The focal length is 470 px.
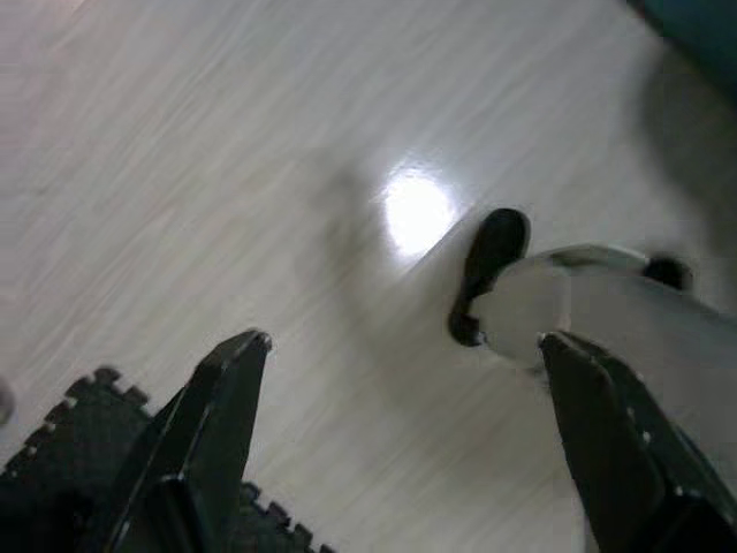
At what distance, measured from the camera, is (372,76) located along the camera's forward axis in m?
0.59

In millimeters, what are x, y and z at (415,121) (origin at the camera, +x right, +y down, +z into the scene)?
(51, -195, 597)

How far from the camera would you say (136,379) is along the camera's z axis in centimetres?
63.2

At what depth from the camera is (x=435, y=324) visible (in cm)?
63.0

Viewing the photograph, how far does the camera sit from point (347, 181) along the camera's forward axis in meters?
0.60

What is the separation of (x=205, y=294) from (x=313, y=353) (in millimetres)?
163

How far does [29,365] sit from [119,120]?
0.35 metres

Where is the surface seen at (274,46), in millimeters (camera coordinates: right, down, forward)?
(-126, -287, 588)

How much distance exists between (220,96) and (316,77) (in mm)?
124

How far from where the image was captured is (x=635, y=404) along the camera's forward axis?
0.08m

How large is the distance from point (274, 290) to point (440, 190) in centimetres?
25.2

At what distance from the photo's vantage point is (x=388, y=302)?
2.043 feet

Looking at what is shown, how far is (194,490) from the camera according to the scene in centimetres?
6.8

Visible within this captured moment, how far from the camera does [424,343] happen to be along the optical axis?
0.63 metres

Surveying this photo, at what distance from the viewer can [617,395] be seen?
80 millimetres

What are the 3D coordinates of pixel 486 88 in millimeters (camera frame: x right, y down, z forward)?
(141, -236, 593)

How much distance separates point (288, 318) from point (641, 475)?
570mm

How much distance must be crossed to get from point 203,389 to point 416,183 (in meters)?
0.55
